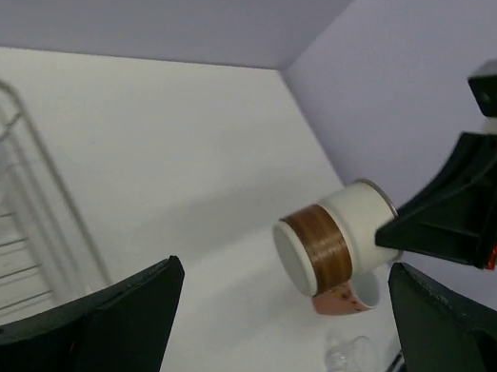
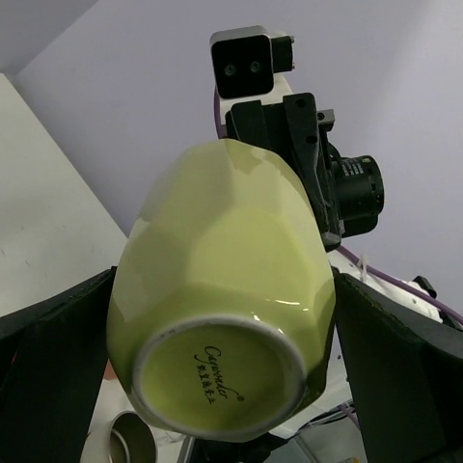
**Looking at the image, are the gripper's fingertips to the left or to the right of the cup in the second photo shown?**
right

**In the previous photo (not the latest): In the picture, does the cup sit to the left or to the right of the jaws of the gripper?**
right

